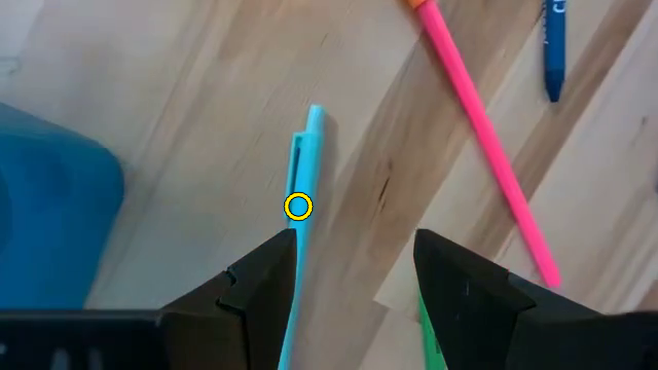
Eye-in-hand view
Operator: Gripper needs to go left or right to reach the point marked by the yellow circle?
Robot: Left
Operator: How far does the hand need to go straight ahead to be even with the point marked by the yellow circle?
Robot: 3.7 centimeters
